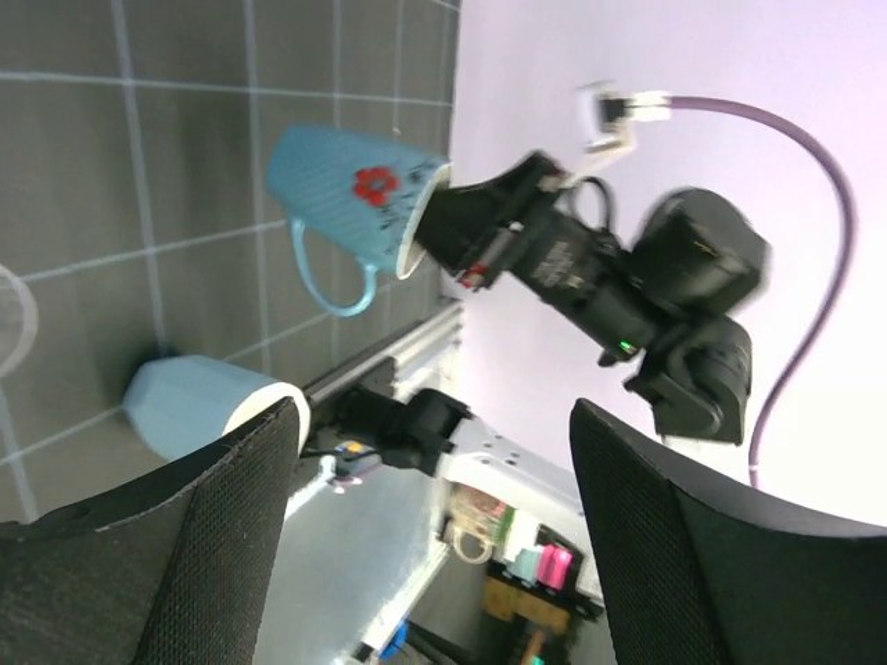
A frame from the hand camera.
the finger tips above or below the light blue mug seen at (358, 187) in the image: Below
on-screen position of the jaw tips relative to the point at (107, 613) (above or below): Above
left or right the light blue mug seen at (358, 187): Left
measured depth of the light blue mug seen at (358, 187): 0.326 m
